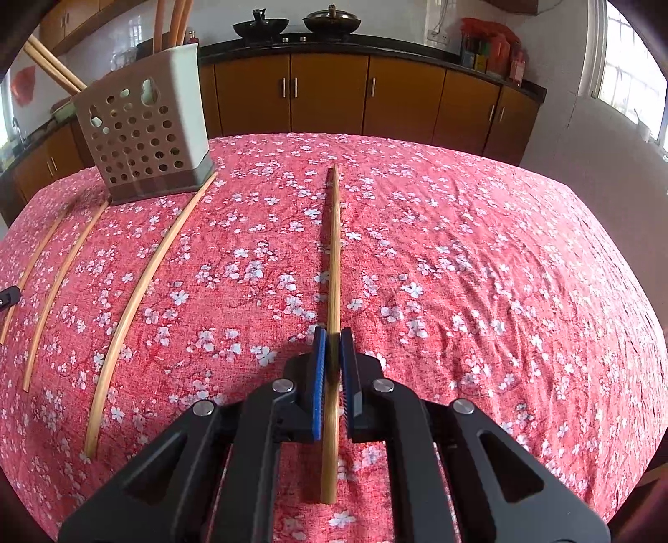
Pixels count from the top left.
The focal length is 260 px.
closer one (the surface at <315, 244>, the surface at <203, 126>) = The surface at <315, 244>
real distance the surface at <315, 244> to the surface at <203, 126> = 18 centimetres
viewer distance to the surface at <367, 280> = 16 centimetres
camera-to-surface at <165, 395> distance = 10 centimetres
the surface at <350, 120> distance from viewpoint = 119 centimetres
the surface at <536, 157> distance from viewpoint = 118 centimetres
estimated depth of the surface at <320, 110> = 113 centimetres
